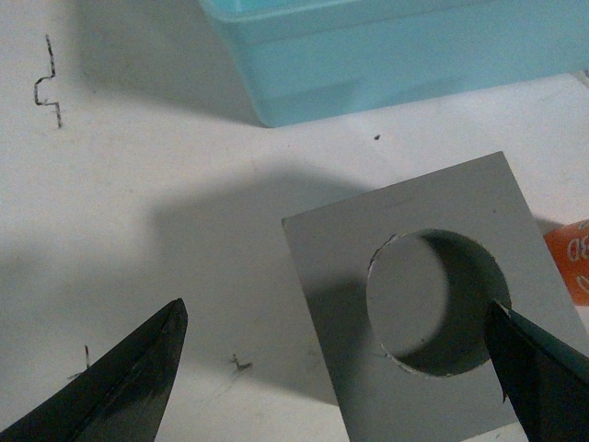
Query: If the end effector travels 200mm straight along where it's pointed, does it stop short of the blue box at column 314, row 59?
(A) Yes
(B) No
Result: B
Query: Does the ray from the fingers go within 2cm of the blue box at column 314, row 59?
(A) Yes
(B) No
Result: B
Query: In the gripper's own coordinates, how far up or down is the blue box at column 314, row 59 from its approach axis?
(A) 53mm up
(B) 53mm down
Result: A
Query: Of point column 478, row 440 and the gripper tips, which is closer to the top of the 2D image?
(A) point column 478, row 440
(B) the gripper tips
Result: B
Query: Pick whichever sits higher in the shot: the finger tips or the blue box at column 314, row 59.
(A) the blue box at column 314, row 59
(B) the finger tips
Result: A
